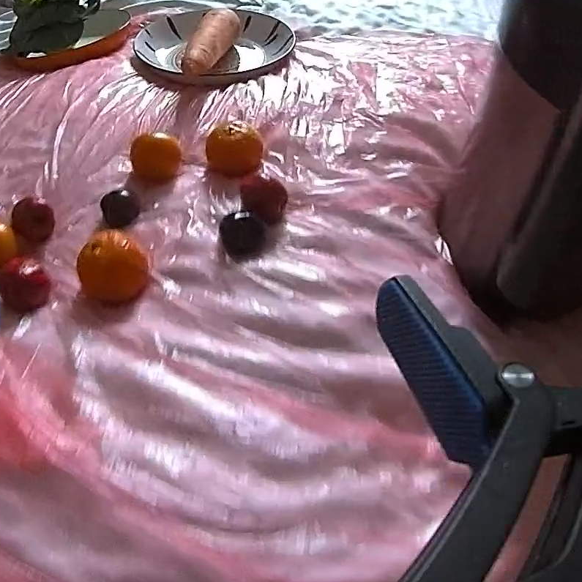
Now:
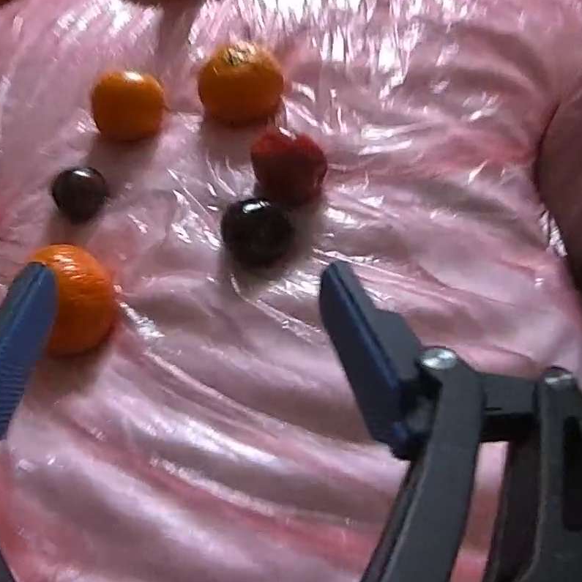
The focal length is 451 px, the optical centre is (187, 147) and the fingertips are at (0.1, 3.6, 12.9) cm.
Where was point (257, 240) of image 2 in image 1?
[242, 238]
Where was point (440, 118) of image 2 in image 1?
[366, 175]
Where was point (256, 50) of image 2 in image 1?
[246, 126]
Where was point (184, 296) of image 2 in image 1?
[194, 267]
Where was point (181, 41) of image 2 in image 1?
[194, 117]
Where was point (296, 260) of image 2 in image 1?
[266, 250]
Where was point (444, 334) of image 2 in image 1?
[358, 294]
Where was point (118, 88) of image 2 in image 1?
[153, 142]
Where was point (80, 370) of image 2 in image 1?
[124, 309]
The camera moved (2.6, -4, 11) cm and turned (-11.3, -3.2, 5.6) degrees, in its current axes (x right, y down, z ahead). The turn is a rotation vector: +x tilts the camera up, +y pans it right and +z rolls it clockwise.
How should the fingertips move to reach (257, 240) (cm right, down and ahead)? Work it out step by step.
In image 1: (242, 238)
Lens distortion: small
Without the rotation = (242, 238) rotated by (11.3, 3.2, -5.6) degrees = (271, 141)
Disparity in y = 141 - 240 = -99 px
Pixels from centre = 141 - 147 = -6 px
Depth = (focal length · move down - pixels from centre · move ahead) / disparity = (451 · (-4) - (-6) · 11) / (-99) = (-1804 - (-66)) / (-99) = -1738 / (-99) = 17.6 cm
Right of the camera = (x - centre x) · depth / focal length = (257 - 187) · 17.6 / 451 = 2.7 cm
Down from the camera = (y - centre y) · depth / focal length = (240 - 147) · 17.6 / 451 = 3.6 cm
Offset = (right, down, depth) - fingertips = (2.7, 3.6, 17.6) - (0.1, 3.6, 12.9) = (2.6, 0.0, 4.7) cm
Between the fingers? no
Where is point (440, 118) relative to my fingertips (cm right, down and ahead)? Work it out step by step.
In image 1: (366, 175)
Lens distortion: too large to triangulate
Estimated depth ≈ 20.0 cm
Right of the camera ≈ 12.7 cm
Down from the camera ≈ -1.5 cm
Offset = (right, down, depth) - fingertips = (12.7, -1.5, 20.0) - (0.1, 3.6, 12.9) = (12.6, -5.1, 7.1) cm
Between the fingers? no
